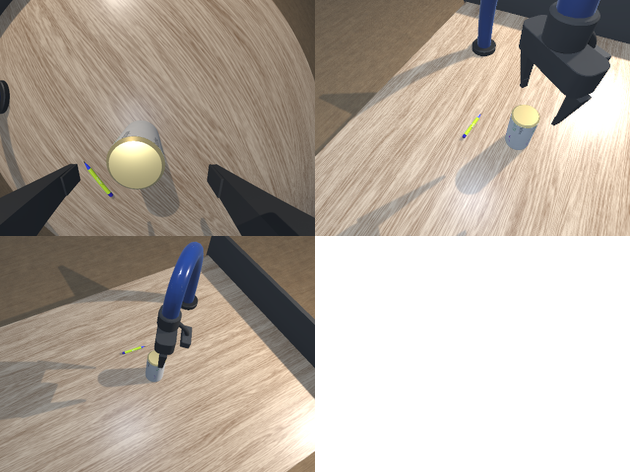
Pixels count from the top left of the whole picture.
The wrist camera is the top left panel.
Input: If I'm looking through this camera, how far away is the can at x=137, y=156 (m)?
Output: 0.153 metres
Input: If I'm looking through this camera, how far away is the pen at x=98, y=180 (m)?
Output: 0.274 metres
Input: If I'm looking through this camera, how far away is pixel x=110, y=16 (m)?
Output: 0.241 metres
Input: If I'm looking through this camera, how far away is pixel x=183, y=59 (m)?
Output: 0.260 metres
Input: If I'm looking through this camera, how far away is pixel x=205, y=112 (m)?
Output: 0.275 metres
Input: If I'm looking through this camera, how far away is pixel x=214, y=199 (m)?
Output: 0.304 metres
